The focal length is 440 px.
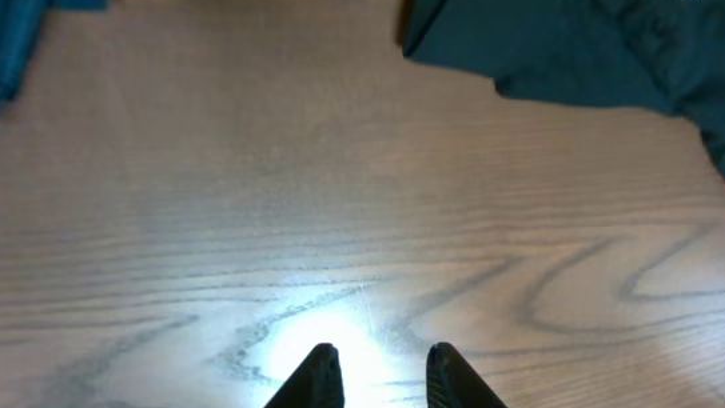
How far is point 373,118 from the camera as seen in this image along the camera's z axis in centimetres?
27.7

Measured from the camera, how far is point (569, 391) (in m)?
0.34

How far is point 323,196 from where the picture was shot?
276mm

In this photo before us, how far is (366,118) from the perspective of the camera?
275mm

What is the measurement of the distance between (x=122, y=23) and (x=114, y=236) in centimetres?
11.7

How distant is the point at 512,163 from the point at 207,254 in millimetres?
211

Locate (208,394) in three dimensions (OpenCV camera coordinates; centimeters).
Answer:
(-9.6, 12.0, 27.5)

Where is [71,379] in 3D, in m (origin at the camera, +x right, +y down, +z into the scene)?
(-0.168, 0.101, 0.255)

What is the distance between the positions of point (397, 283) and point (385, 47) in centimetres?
15.4

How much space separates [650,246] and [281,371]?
305 millimetres

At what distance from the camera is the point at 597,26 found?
29.9 centimetres

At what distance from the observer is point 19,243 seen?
0.24 meters

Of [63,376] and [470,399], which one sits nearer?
[470,399]

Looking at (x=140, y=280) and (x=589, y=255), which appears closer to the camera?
(x=140, y=280)

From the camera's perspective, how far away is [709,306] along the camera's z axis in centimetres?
36.5

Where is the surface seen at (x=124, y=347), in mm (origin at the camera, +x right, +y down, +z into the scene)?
(-140, 85, 260)

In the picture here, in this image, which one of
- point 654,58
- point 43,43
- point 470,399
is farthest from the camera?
point 654,58

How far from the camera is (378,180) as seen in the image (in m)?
0.28

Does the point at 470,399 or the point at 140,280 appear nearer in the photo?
the point at 470,399

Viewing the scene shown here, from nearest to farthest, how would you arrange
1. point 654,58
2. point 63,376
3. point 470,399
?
point 470,399, point 63,376, point 654,58

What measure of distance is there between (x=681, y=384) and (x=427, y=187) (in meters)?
0.31

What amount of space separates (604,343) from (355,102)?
27.9 centimetres

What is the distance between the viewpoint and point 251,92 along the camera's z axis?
259 millimetres
